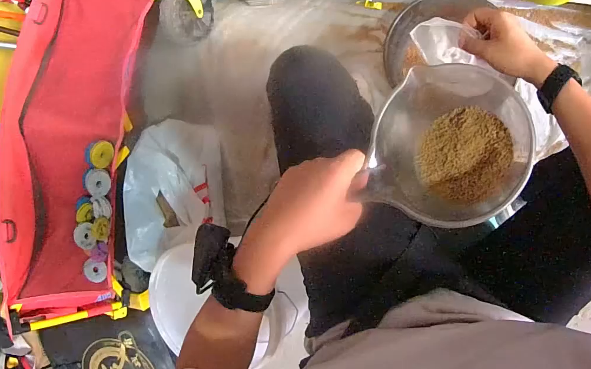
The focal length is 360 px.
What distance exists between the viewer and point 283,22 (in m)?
1.041

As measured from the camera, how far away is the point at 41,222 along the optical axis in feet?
2.144

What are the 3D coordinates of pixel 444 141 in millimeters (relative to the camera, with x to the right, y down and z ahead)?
(177, -48, 404)

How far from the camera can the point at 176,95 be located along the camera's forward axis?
121.0 centimetres

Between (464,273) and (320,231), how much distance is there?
218mm

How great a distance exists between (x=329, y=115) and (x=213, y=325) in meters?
0.299

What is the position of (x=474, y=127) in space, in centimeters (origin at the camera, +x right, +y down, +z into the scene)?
(20.5, -6.1, 37.5)

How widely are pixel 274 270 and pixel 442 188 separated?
21.6cm

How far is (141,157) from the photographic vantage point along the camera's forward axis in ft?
3.149

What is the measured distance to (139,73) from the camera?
126.7 cm

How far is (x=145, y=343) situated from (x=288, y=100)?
975mm

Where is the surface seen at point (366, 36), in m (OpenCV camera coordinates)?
(0.191, -0.402, 0.909)

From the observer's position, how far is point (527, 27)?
76.0cm

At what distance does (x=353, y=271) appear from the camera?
1.416 feet

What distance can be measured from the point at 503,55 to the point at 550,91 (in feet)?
0.237

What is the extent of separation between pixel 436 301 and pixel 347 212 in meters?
0.169

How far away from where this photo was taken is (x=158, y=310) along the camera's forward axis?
2.480 feet

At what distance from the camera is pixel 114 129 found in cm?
79.3
